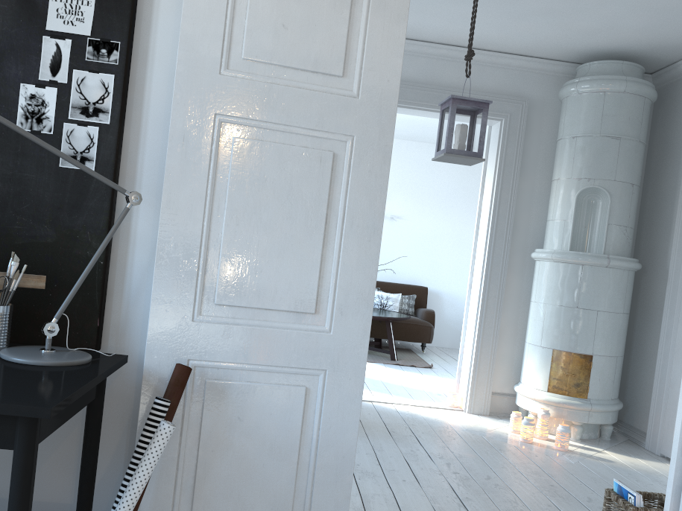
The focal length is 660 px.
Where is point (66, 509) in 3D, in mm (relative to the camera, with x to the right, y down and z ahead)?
(-864, 799, 2040)

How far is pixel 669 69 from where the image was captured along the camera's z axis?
5.03 metres

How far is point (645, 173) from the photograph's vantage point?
5.35 metres

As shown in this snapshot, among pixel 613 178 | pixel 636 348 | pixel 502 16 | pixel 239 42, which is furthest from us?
pixel 636 348

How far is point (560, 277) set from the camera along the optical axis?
4.78m

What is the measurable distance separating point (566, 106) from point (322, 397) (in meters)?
3.78

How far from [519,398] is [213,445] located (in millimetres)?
3559

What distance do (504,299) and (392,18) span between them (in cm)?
360

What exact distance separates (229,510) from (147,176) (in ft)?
3.45

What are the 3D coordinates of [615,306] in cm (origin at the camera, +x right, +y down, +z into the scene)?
(194, 36, 471)

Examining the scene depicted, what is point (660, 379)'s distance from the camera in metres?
4.67

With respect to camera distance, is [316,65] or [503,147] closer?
[316,65]

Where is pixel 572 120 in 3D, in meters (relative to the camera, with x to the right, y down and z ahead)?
(1.69, -0.99, 4.91)

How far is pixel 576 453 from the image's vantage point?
172 inches

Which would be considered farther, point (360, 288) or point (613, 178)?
point (613, 178)

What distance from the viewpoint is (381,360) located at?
24.3ft

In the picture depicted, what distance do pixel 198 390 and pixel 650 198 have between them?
4.43 meters

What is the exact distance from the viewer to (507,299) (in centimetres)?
528

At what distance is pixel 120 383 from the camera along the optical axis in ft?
6.73

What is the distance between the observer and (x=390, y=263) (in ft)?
30.2

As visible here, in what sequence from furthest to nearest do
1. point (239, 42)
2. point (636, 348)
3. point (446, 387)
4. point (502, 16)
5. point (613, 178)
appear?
point (446, 387)
point (636, 348)
point (613, 178)
point (502, 16)
point (239, 42)

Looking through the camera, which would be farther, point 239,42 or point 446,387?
point 446,387

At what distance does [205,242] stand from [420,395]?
4109 millimetres
